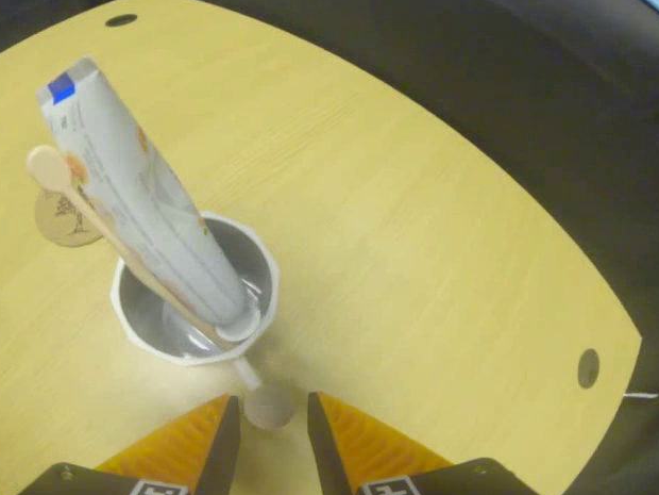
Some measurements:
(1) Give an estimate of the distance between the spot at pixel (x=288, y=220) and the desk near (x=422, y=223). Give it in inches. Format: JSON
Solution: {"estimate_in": 5.4}
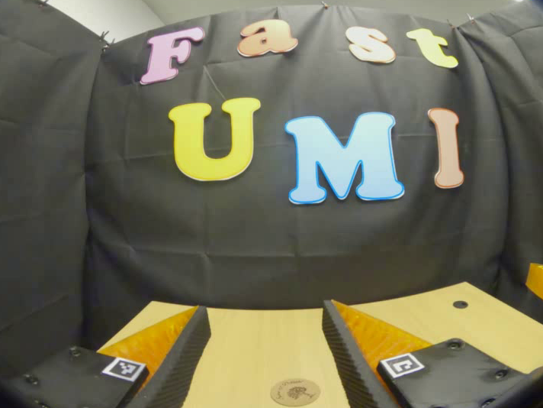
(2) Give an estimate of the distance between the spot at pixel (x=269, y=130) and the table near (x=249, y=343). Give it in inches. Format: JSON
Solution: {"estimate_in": 31.7}
